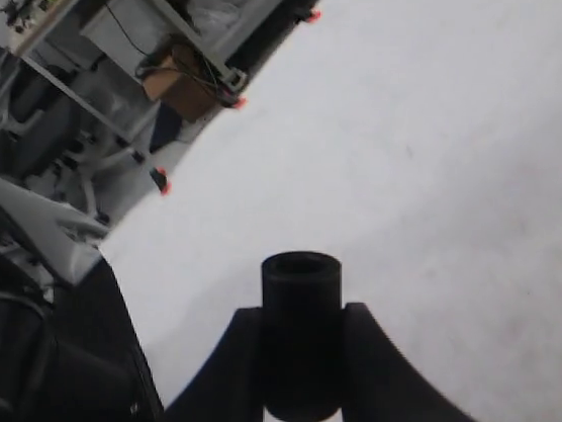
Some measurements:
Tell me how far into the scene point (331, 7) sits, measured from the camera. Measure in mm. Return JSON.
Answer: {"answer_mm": 625}
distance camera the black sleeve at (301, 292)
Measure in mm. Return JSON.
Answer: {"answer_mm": 101}
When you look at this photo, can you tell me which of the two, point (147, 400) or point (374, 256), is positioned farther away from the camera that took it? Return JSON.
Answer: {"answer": "point (147, 400)"}
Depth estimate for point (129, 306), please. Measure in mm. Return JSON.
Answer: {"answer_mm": 534}
